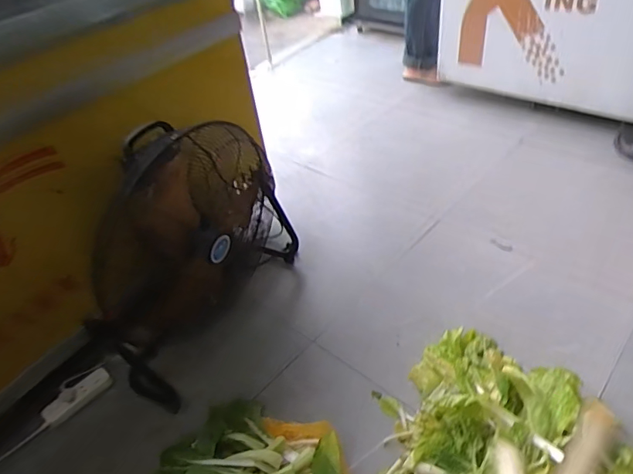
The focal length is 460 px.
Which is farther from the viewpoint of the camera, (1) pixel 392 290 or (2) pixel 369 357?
(1) pixel 392 290

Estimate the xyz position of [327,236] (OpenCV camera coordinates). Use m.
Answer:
(0.035, -0.001, 1.437)

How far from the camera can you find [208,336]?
3.914ft

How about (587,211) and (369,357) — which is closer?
(369,357)

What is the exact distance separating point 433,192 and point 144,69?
947mm

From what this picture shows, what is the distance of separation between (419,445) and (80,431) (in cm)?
72.8

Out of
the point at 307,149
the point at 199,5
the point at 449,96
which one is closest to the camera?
the point at 199,5

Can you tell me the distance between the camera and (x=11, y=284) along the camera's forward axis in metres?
0.853

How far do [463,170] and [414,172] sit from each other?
174mm

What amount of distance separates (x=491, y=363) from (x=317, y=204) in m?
0.815

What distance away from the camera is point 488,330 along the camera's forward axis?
1.135 metres

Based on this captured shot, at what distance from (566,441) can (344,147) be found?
1314mm

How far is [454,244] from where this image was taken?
1356mm

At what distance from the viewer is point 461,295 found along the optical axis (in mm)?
1220

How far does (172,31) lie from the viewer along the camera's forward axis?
44.62 inches

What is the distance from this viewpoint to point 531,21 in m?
1.709

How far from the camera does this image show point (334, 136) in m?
1.917

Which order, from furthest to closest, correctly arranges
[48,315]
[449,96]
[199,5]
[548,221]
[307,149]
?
[449,96] → [307,149] → [548,221] → [199,5] → [48,315]

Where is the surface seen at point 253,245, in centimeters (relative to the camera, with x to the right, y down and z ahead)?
(-16.1, 2.4, 120.4)

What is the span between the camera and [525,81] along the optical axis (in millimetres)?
1839

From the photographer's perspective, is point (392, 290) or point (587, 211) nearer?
point (392, 290)

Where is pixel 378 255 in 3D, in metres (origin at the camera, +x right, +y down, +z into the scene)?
(0.180, 0.055, 1.328)

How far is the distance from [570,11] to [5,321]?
6.190ft
